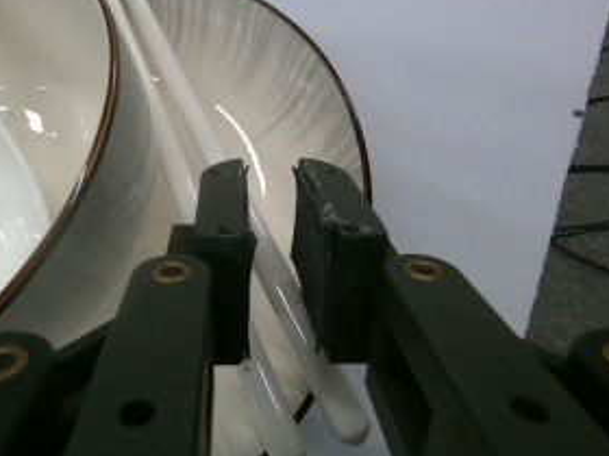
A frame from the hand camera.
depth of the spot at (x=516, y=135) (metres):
0.163
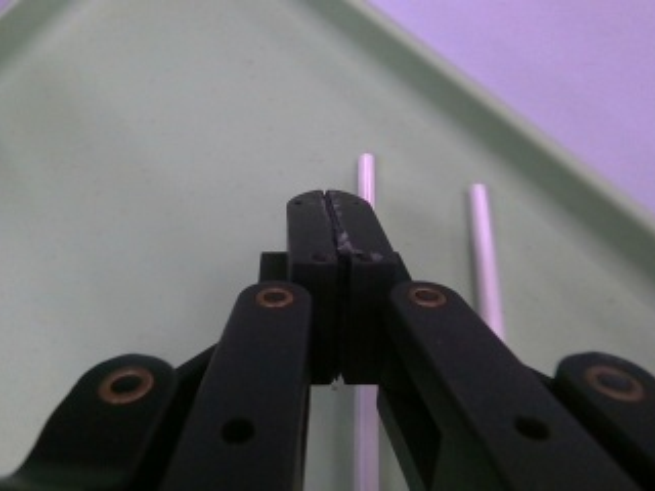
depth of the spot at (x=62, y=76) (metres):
0.150
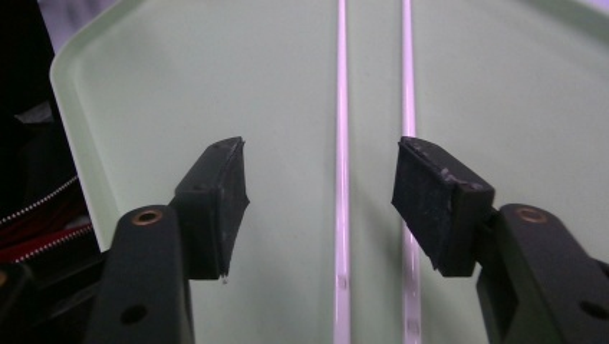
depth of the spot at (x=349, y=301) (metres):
0.134
